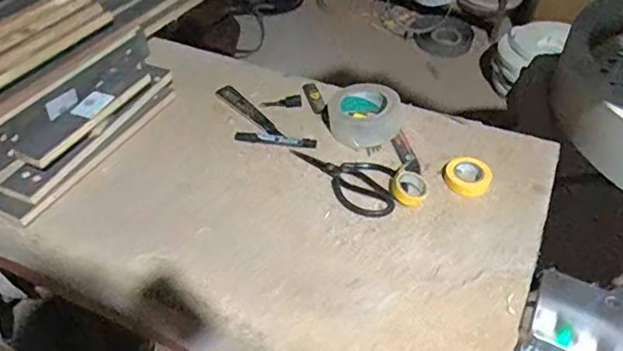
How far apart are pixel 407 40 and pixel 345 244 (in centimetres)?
205.9

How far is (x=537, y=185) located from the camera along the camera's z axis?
81.0cm

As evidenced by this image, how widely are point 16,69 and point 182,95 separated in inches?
9.89

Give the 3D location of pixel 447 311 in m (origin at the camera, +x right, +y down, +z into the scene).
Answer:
(0.162, 0.162, 0.666)

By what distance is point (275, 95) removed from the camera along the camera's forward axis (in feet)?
3.136

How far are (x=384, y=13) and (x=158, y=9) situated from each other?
6.100 ft

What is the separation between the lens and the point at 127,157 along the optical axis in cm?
85.8

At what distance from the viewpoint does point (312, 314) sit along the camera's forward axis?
66.2cm

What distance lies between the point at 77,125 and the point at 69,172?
0.228ft

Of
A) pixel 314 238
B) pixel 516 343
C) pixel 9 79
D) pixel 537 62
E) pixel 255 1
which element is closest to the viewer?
pixel 516 343

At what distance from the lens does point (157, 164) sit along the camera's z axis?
33.57 inches

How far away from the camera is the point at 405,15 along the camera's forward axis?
265.4 centimetres

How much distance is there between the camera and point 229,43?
2.422 metres

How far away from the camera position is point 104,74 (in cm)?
87.2

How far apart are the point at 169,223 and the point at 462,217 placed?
1.320ft

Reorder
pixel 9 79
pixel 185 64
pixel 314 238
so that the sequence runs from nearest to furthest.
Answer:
pixel 314 238 → pixel 9 79 → pixel 185 64

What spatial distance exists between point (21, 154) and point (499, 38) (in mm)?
2144

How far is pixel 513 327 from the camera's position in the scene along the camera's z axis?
64.8 cm

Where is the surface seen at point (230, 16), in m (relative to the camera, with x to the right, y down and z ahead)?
(-0.355, -0.694, 2.435)

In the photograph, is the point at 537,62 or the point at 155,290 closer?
the point at 155,290

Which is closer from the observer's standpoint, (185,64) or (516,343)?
(516,343)

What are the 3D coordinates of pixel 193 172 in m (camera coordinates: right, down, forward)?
(-0.179, -0.005, 0.850)

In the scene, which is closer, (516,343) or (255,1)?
(516,343)
